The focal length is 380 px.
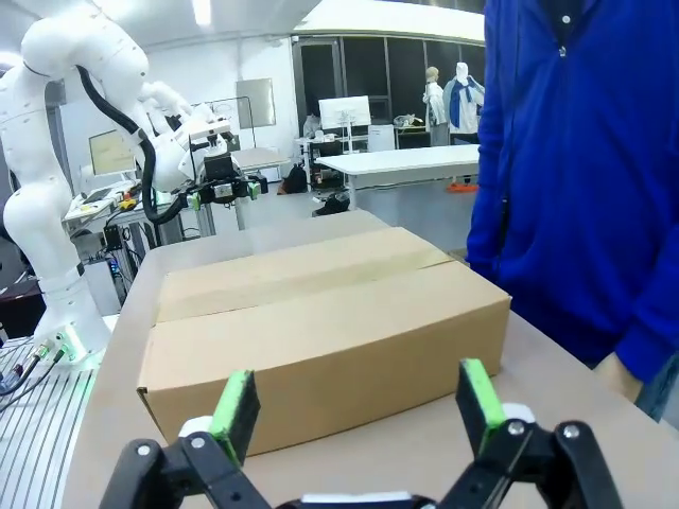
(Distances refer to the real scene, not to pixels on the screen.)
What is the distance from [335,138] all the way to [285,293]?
4448 millimetres

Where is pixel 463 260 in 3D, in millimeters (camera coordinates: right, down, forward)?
(714, -23, 2154)

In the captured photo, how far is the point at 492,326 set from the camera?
35.9 cm

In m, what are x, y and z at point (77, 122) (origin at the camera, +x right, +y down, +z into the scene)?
(-3.170, -1.715, 3.645)

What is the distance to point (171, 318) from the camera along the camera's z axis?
14.08 inches

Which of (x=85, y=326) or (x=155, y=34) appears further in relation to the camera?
(x=155, y=34)

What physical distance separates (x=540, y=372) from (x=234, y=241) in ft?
2.37

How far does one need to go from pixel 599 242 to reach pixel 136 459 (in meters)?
0.47

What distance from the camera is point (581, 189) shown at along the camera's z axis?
0.37 metres

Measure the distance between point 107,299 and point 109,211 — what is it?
1.829 feet

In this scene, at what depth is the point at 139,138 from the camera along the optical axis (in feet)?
2.12

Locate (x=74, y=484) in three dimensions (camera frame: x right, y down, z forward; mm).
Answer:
(-268, 222, 274)

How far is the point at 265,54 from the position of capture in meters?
4.60

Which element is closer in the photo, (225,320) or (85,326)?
(225,320)

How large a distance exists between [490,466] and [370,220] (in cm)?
89.3

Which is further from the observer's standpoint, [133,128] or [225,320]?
[133,128]

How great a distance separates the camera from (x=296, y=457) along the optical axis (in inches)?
12.57

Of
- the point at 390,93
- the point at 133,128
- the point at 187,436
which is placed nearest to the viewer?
the point at 187,436

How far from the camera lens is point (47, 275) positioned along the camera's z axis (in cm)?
59.8

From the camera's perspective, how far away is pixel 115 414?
37.3cm

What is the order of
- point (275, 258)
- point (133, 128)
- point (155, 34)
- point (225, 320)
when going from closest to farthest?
point (225, 320), point (275, 258), point (133, 128), point (155, 34)

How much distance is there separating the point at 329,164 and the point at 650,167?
1630mm

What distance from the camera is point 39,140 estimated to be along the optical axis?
1.716 feet
